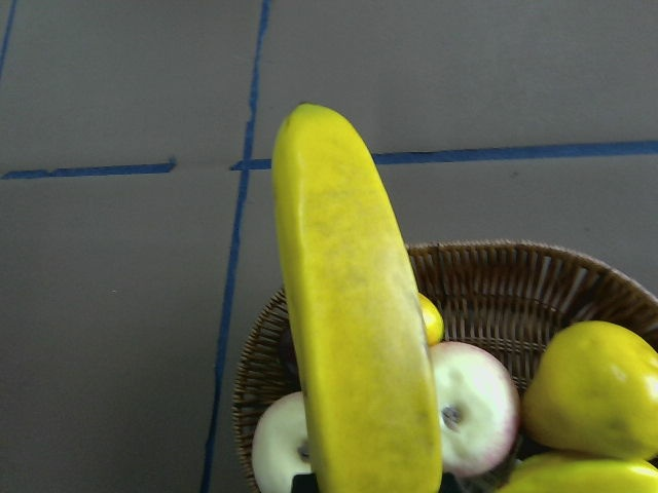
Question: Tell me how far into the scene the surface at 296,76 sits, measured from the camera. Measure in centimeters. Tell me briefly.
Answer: Roughly 46.1 centimeters from the viewpoint.

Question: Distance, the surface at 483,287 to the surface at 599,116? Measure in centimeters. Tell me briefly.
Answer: Around 15.7 centimeters.

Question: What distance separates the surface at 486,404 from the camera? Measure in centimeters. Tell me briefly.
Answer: That's 27.7 centimeters.

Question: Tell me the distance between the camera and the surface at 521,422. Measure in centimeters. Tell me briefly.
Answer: Roughly 30.5 centimeters.

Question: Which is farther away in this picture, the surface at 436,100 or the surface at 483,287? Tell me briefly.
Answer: Looks like the surface at 436,100.

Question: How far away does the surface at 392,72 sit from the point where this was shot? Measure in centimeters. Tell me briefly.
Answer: Its depth is about 42.6 centimeters.

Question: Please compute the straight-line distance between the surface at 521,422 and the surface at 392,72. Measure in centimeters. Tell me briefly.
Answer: My estimate is 30.3 centimeters.

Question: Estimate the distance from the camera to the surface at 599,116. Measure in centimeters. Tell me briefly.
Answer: Roughly 35.8 centimeters.

